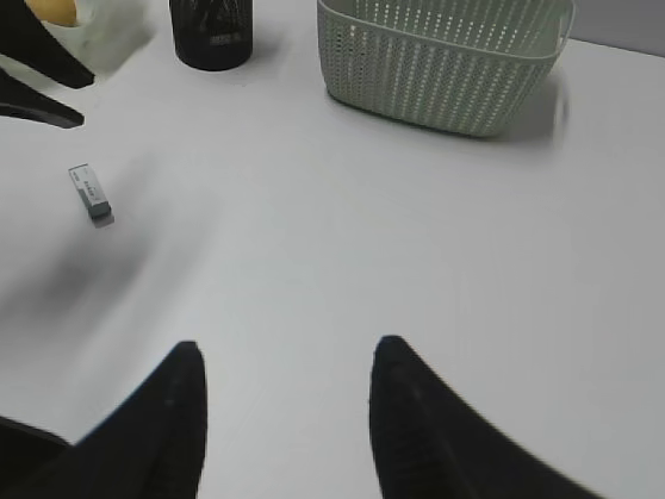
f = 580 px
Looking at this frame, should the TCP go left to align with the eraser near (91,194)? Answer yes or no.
Yes.

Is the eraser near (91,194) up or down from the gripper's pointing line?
Shift down.

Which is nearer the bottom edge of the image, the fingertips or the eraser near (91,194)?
The fingertips are nearer the bottom of the image than the eraser near (91,194).

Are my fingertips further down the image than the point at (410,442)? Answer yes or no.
No.

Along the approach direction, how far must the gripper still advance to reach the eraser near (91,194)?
31.2 centimetres or so.

